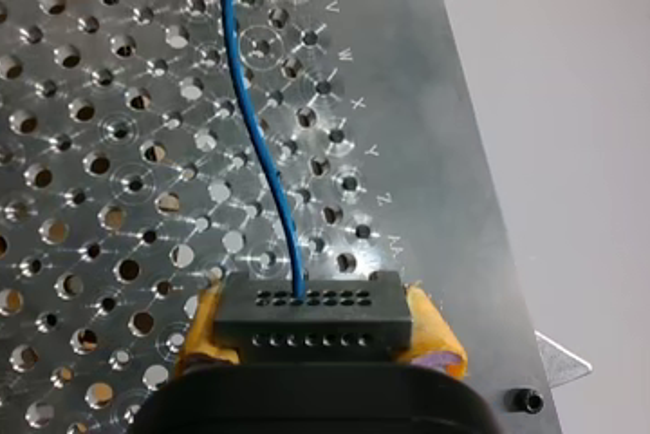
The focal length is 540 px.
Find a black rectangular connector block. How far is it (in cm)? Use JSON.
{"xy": [347, 324], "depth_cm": 10.8}
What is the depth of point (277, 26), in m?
0.216
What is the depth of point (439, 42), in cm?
22.8
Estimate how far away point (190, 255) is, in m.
0.202
